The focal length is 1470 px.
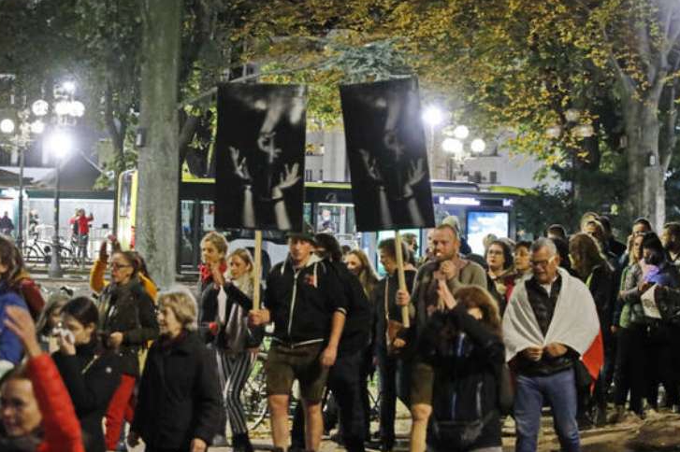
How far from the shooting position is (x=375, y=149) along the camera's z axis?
11439 millimetres

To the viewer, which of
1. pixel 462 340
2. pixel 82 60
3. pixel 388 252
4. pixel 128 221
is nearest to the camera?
pixel 462 340

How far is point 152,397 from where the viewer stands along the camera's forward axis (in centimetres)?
824

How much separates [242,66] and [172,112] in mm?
19210

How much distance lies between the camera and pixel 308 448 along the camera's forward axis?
36.7ft

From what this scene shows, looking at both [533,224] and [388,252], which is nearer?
[388,252]

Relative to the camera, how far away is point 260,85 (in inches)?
452

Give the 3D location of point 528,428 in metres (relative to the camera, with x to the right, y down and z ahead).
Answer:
(1.27, 1.36, 9.86)

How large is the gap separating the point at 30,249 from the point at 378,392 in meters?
33.4

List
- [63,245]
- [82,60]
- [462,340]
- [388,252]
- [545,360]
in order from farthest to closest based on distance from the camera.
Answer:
[63,245]
[82,60]
[388,252]
[545,360]
[462,340]

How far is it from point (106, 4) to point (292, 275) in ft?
37.8

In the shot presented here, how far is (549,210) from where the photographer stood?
3795 centimetres

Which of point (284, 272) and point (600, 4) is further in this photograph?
point (600, 4)

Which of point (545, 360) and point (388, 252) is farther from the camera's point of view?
point (388, 252)

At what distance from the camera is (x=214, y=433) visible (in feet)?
27.1

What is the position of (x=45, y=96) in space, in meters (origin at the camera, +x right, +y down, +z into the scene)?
(-6.21, -2.73, 31.01)

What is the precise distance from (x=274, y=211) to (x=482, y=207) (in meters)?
29.2

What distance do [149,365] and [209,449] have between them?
15.9ft

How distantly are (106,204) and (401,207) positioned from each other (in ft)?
147

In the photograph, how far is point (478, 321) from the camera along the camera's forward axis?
322 inches

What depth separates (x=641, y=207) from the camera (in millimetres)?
35530

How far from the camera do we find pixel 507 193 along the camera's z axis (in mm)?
40639

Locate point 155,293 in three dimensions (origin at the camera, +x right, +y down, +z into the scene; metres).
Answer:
(-1.56, 0.58, 12.47)
